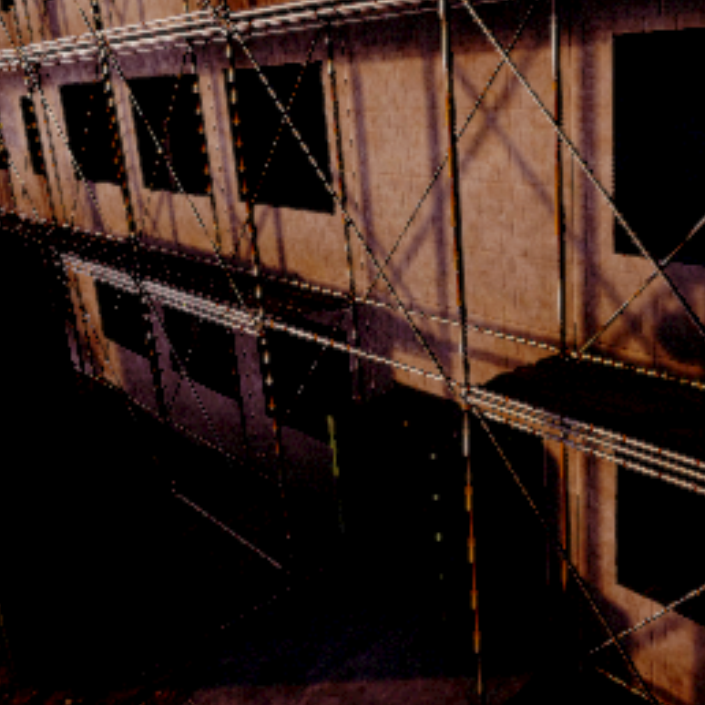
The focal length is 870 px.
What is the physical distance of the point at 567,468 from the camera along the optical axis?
10102 mm

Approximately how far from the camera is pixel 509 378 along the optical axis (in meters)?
9.13

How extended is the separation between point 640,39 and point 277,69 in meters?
8.01

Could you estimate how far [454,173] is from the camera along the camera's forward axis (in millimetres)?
8186

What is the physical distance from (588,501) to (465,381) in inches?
105

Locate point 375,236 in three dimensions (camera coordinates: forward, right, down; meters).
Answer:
(12.39, 0.38, -1.66)

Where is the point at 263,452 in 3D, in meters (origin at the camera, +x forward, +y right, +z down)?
(17.05, -1.62, 1.90)

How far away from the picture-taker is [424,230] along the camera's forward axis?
1147cm

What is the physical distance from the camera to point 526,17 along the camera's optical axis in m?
8.97

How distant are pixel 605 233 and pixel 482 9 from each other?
2938 millimetres

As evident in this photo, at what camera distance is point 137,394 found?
71.7ft

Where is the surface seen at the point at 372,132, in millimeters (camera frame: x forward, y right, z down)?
(11839, 331, -3003)

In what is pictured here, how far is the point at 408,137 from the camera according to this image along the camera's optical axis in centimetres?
1127

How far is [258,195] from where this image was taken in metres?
16.0

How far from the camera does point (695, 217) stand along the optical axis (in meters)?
10.5
